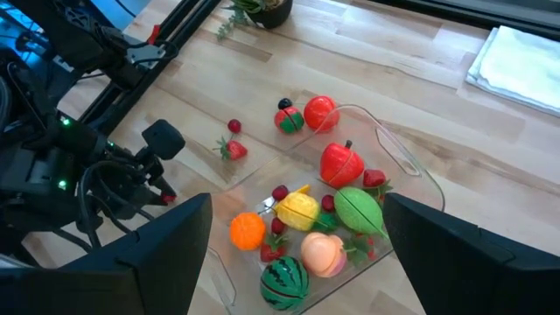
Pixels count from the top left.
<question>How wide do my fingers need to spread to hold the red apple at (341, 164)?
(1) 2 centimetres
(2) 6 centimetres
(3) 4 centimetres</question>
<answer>(2) 6 centimetres</answer>
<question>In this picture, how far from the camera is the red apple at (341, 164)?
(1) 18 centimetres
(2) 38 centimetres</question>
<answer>(2) 38 centimetres</answer>
